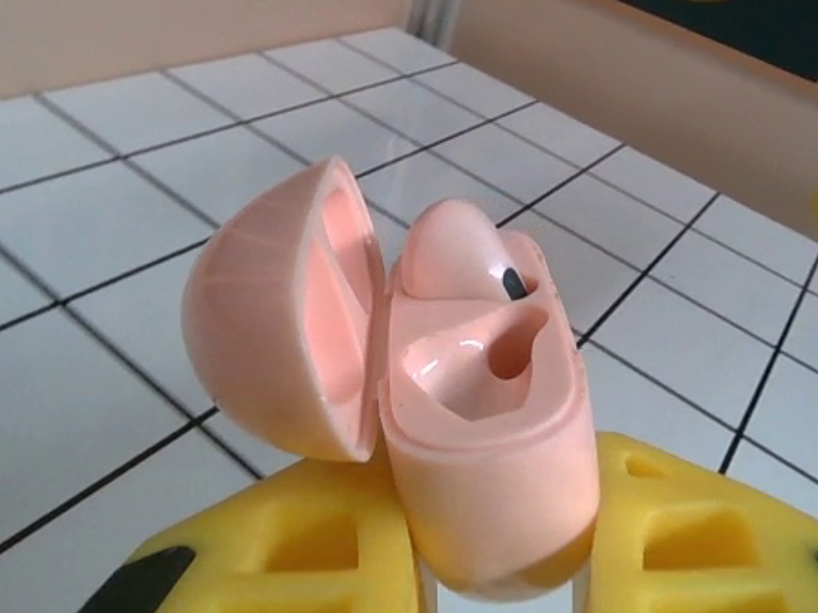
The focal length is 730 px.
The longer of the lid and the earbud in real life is the lid.
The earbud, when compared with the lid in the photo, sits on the right.
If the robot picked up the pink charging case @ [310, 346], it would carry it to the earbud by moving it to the right in the frame.
